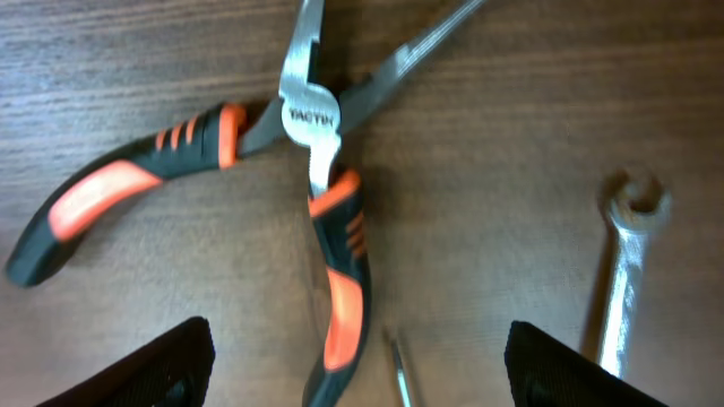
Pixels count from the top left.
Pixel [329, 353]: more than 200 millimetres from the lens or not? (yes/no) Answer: no
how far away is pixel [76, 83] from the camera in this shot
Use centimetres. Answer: 10.8 centimetres from the camera.
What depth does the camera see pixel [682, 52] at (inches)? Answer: Depth: 4.3 inches.
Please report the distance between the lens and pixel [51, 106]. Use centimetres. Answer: Roughly 11.0 centimetres from the viewpoint.
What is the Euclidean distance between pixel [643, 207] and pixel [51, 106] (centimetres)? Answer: About 19.4 centimetres apart.
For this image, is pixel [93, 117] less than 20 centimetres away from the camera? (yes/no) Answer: yes
